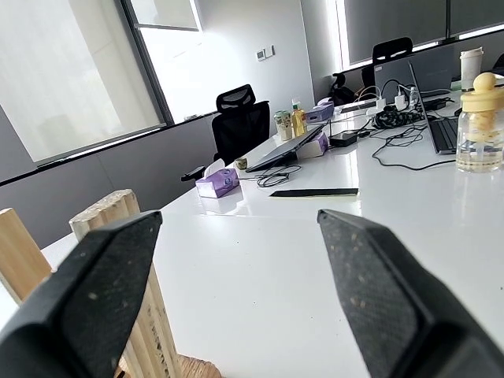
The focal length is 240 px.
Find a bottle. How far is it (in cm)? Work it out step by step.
Position in the image: (482, 118)
Edge pixels: (479, 75), (479, 171)
Size in pixels = 171 − 75 = 96 px
Actual size ≈ 18.5 cm
Distance = focal length × actual size ÷ size in pixels = 240 × 18.5 ÷ 96 = 46.2 cm
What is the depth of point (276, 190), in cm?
68.9
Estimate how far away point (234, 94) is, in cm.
173.4
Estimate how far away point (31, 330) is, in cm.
4.7
